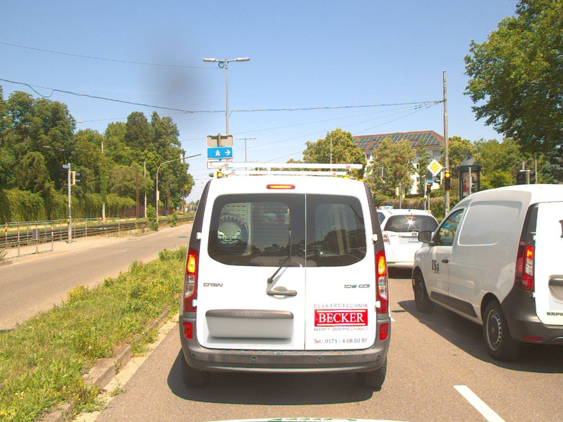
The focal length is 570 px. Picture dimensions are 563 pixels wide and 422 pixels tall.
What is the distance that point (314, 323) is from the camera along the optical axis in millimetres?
4340

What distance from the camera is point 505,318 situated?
19.2 ft

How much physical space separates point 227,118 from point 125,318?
888 inches

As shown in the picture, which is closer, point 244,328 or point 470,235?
point 244,328

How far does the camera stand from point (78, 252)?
853 inches

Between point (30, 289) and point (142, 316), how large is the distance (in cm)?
540

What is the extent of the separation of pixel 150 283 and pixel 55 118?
61.8m

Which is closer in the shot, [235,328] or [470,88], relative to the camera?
[235,328]

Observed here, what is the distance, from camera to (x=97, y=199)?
249 ft

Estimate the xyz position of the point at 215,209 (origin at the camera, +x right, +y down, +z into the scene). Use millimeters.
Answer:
(-519, -11, 4458)

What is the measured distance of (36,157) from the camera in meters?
56.8

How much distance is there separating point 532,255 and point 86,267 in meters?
12.8

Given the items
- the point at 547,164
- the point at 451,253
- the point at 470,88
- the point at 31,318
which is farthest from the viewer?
the point at 547,164

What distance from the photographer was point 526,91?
40622 mm

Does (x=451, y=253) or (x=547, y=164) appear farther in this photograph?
(x=547, y=164)

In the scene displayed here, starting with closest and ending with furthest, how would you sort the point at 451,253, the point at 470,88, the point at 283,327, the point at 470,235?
the point at 283,327
the point at 470,235
the point at 451,253
the point at 470,88

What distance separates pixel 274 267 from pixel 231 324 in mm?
521

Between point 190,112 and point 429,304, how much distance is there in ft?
73.8

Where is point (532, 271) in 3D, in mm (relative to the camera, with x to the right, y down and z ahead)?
(2324, 534, 5263)

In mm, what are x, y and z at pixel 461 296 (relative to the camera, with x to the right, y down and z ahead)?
(2223, 1008, 7030)

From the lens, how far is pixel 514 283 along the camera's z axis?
5632mm

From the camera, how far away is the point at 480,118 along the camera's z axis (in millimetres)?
45881

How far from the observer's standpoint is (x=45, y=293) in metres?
10.6
